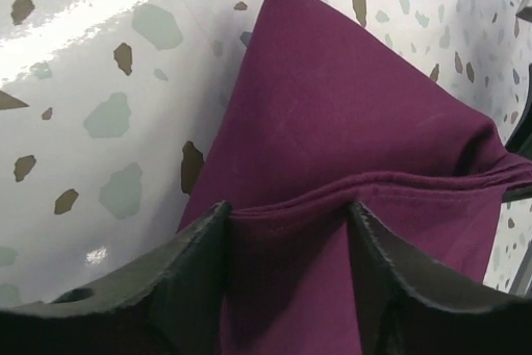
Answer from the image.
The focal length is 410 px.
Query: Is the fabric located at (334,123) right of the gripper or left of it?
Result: right
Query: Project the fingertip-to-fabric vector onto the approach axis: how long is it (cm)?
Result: 3.7 centimetres
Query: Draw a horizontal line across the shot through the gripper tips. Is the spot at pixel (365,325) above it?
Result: no
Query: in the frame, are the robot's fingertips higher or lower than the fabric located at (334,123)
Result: lower
